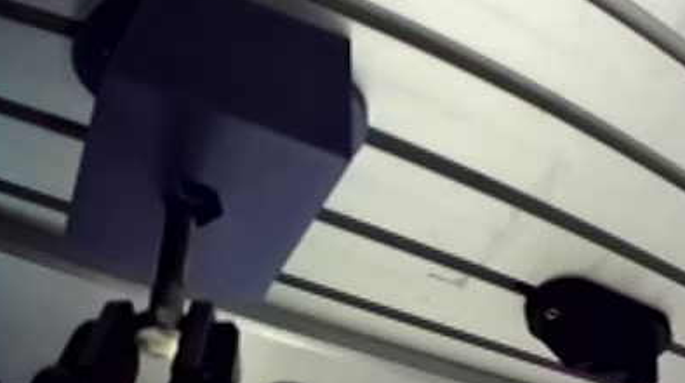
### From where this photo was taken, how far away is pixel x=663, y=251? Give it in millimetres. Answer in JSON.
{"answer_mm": 315}

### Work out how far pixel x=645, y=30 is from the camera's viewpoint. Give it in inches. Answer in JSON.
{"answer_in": 9.4}

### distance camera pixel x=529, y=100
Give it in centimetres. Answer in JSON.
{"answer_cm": 26.3}

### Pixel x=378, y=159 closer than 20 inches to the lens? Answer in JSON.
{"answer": true}

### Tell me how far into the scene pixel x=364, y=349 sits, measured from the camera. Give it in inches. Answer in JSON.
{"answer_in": 14.3}

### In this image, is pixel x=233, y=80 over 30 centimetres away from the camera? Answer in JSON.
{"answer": false}

